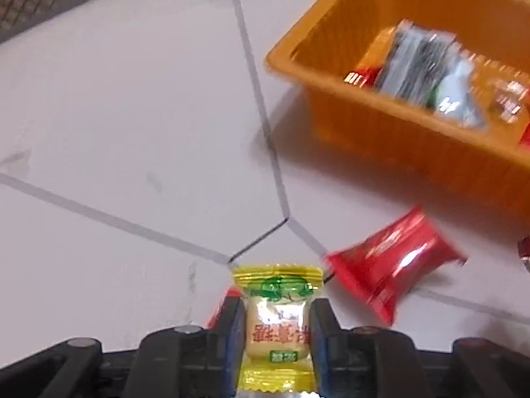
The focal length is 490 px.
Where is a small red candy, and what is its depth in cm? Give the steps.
Pixel: (388, 265)
Edges: (354, 294), (433, 227)
Span in the image = √((433 - 354)² + (294 - 227)²) = 104 px
Actual span ≈ 5.4 cm
Depth = focal length × actual span / span in the image = 490 × 5.4 / 104 = 25.4 cm
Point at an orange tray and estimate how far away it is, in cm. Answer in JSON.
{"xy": [442, 152], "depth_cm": 28.0}
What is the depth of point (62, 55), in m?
0.40
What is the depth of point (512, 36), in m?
0.38
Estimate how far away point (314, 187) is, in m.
0.31
